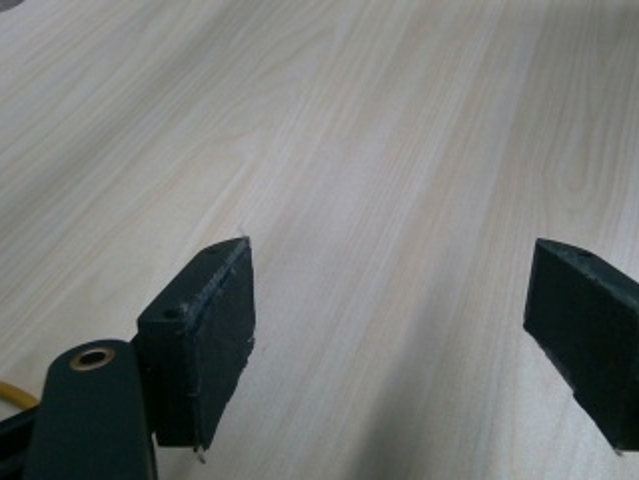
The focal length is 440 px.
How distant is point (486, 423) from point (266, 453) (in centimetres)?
7.7

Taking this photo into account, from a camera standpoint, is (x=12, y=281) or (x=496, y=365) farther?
(x=12, y=281)

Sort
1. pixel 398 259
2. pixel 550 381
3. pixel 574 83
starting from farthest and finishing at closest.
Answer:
pixel 574 83 → pixel 398 259 → pixel 550 381

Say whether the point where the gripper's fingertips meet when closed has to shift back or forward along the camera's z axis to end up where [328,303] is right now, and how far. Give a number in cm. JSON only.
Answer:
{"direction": "forward", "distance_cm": 6.7}

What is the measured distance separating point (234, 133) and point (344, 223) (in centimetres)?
8.9

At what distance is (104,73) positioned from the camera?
29.1cm

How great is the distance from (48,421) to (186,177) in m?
0.182

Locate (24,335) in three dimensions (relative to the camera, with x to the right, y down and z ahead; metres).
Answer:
(-0.122, 0.040, 0.190)

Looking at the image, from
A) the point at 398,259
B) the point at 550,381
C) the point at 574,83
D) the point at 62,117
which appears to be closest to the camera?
the point at 550,381

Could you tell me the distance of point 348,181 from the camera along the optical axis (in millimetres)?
214

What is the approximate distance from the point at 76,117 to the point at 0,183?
0.182 feet

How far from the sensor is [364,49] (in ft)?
0.902

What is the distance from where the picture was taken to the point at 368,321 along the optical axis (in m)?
0.173

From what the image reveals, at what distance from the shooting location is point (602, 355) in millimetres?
75

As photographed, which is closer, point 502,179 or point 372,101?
point 502,179

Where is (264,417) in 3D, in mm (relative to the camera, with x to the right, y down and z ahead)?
(-19, 64, 158)

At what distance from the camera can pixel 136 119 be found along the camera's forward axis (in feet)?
0.857

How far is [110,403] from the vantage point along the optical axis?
0.202 feet

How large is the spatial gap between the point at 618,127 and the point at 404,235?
0.433 feet

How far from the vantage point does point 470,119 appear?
0.228m

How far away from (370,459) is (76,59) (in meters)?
0.311

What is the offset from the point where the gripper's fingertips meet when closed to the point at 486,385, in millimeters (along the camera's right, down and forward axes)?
(42, 45, 40)

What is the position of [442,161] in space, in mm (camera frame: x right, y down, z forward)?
(62, -40, 215)

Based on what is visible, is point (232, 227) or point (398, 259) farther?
point (232, 227)

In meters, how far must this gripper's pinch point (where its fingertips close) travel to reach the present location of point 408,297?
0.068

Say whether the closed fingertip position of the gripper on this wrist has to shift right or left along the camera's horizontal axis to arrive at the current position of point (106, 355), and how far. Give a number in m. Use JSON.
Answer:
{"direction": "left", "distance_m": 0.053}

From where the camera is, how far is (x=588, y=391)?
79 millimetres
